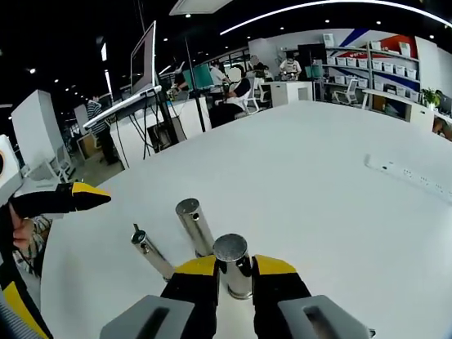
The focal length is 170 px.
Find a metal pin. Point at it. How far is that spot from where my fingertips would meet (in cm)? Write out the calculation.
Where the fingertips would meet: pixel (231, 259), depth ≈ 12.5 cm
Metal pin: pixel (189, 212), depth ≈ 12.3 cm
Ahead = object depth - fingertip depth = 12.3 - 12.5 = -0.2 cm
Right of the fingertips ≈ -3.1 cm
Down from the fingertips ≈ -3.8 cm
Total distance = √(ahead² + right² + down²) = √((-0.2)² + (-3.1)² + (-3.8)²) = 4.9 cm
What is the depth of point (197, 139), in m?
0.474
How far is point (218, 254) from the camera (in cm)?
9.5
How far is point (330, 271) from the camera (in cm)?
11.6
